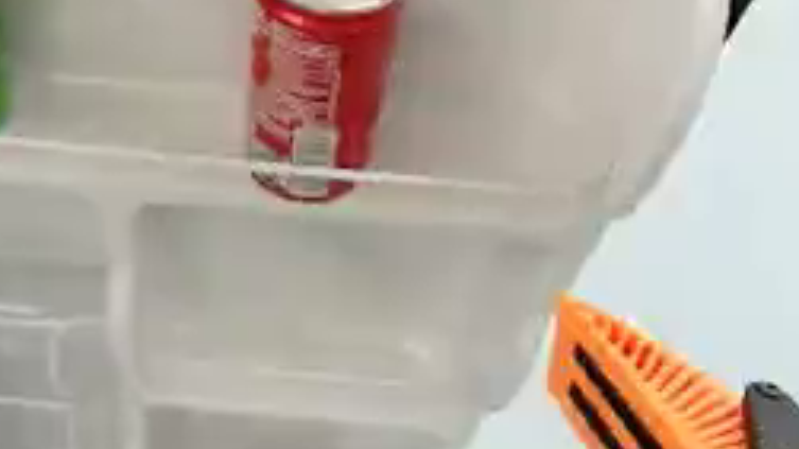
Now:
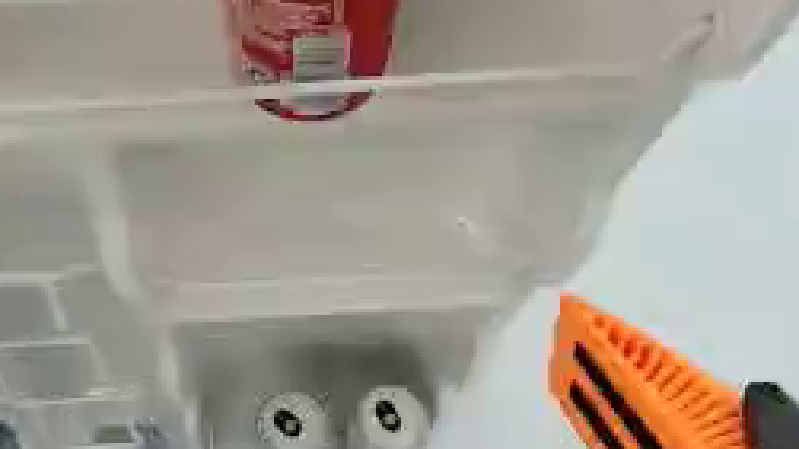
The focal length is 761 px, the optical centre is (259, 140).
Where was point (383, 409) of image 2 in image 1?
out of view
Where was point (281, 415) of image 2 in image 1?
out of view
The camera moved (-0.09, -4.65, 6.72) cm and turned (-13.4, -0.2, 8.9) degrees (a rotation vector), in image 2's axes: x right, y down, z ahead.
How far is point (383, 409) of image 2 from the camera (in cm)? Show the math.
Match in image 1: out of view, so can't triangulate
Depth ≈ 61.5 cm
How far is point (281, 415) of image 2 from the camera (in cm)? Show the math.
Match in image 1: out of view, so can't triangulate
Depth ≈ 62.1 cm
